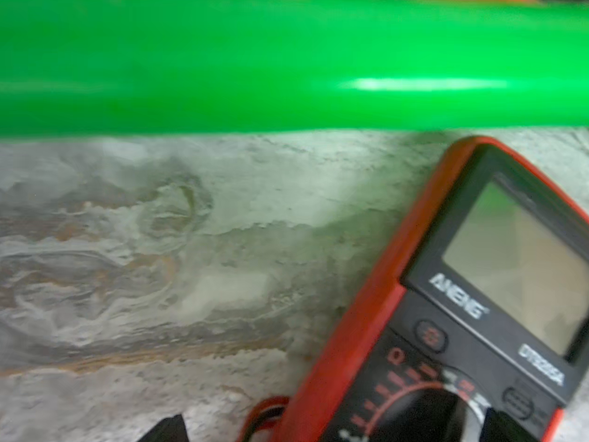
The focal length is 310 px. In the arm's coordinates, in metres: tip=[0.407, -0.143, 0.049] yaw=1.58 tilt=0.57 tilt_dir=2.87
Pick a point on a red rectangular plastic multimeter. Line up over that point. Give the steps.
Red rectangular plastic multimeter: at (500, 277)
Where the gripper would land: (334, 426)
Gap right in the image ~ 0.059 m
Gap up in the image ~ 0.041 m
Image right, in the arm's axes = (cos(yaw), sin(yaw)) = (cos(1.58), sin(1.58)) = (-0.009, 1.000)
Image up, in the arm's axes = (-sin(yaw), cos(yaw)) = (-1.000, -0.009)
Move = gap right * image right + gap up * image up = 0.059 * (-0.009, 1.000) + 0.041 * (-1.000, -0.009) = (-0.042, 0.059) m
Goal = tip + move = (0.407, -0.143) + (-0.042, 0.059) = (0.365, -0.084) m
Length of the move = sqrt((-0.042)**2 + 0.059**2) = 0.072 m
Lined up before moving (within 0.02 m)? 0.072 >= 0.02, so no
